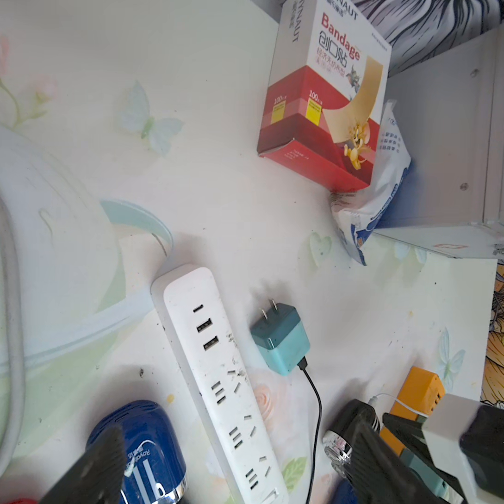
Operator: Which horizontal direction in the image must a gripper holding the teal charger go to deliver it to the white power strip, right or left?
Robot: left
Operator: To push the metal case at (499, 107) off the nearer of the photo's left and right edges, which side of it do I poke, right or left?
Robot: left
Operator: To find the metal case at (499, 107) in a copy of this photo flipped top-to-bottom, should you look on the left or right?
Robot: right
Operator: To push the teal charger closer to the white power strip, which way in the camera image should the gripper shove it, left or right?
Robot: left
